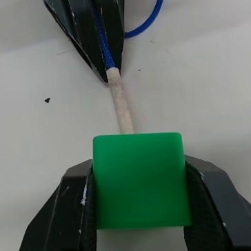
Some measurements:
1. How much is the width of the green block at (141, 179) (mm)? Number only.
27
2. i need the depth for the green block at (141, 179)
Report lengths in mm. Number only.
80
